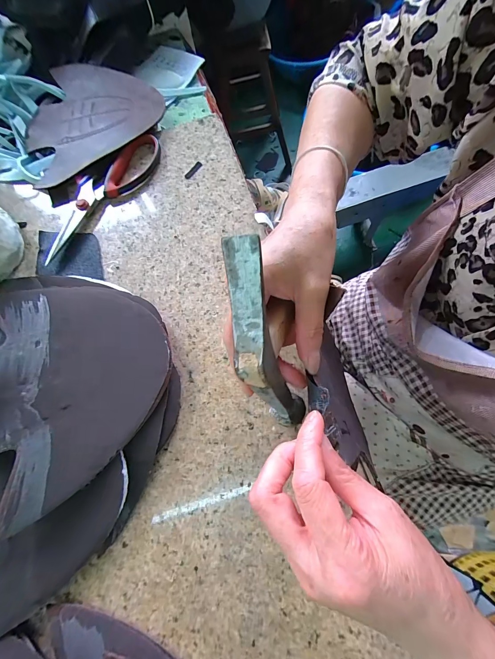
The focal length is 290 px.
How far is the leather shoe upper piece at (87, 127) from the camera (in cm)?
35.8
